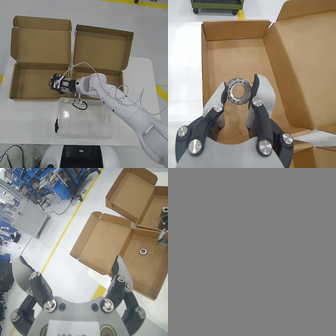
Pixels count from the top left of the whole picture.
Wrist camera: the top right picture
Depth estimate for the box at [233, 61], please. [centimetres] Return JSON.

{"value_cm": 28.2}

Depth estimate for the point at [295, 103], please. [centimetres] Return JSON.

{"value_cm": 23.4}

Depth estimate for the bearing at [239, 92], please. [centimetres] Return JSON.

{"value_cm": 25.1}

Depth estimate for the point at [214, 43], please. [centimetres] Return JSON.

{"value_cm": 28.9}

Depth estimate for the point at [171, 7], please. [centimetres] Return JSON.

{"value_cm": 100.1}

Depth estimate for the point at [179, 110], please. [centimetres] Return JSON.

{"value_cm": 20.5}

